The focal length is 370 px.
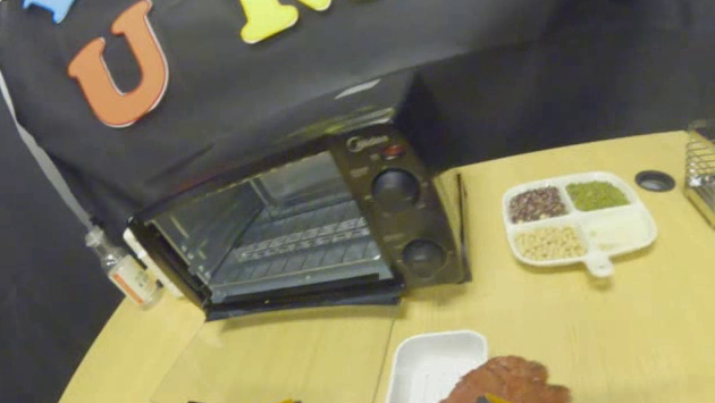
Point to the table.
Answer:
[709,359]

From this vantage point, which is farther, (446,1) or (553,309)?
(446,1)

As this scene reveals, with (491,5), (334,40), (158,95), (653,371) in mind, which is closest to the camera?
(653,371)

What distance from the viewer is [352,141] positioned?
0.864 ft

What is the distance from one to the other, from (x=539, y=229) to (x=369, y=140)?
0.22m

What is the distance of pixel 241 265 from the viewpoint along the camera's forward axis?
1.487ft

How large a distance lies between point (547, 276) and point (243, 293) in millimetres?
340

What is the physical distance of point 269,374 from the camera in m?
0.33

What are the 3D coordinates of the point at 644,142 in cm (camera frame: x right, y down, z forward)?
(44.9, -13.5, 44.6)

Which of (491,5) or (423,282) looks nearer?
(423,282)

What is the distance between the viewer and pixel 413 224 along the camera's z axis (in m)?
0.29

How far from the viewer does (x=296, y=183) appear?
587 mm

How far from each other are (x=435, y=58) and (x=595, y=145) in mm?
307

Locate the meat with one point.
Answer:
[514,379]

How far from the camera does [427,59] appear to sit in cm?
57.1

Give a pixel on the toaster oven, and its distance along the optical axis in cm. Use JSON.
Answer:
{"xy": [305, 229], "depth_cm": 46.8}

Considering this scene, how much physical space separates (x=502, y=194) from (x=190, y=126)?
624 mm

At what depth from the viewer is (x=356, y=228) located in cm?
41.8

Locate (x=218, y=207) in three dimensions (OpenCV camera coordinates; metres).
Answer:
(-0.198, 0.003, 0.496)

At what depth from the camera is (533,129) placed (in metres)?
0.59
